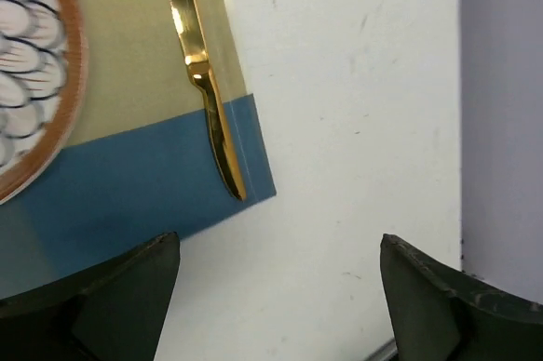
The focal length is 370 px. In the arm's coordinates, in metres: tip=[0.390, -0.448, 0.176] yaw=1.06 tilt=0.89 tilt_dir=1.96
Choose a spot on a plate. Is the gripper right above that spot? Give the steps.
Plate: at (42, 41)
Spot straight below the gripper: (156, 184)
Offset right in the picture ≈ -0.062 m
Offset up in the picture ≈ 0.092 m
Picture right, in the arm's axes = (cos(yaw), sin(yaw)) = (cos(1.06), sin(1.06)) = (0.489, 0.872)
Picture up, in the arm's axes = (-sin(yaw), cos(yaw)) = (-0.872, 0.489)
Move = offset right × picture right + offset up × picture up = -0.062 × (0.489, 0.872) + 0.092 × (-0.872, 0.489) = (-0.111, -0.009) m
New position = tip + move = (0.390, -0.448) + (-0.111, -0.009) = (0.279, -0.457) m
Length of the move = √((-0.111)² + (-0.009)²) = 0.111 m
Lined up (within 0.02 m)? 0.111 ≥ 0.02, so no
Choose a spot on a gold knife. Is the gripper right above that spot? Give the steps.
Gold knife: at (187, 20)
Spot straight below the gripper: (156, 184)
Offset right in the picture ≈ 0.030 m
Offset up in the picture ≈ 0.118 m
Picture right, in the arm's axes = (cos(yaw), sin(yaw)) = (cos(1.06), sin(1.06)) = (0.489, 0.872)
Picture up, in the arm's axes = (-sin(yaw), cos(yaw)) = (-0.872, 0.489)
Move = offset right × picture right + offset up × picture up = 0.030 × (0.489, 0.872) + 0.118 × (-0.872, 0.489) = (-0.088, 0.084) m
New position = tip + move = (0.390, -0.448) + (-0.088, 0.084) = (0.302, -0.364) m
Length of the move = √((-0.088)² + 0.084²) = 0.122 m
Lined up (within 0.02 m)? 0.122 ≥ 0.02, so no
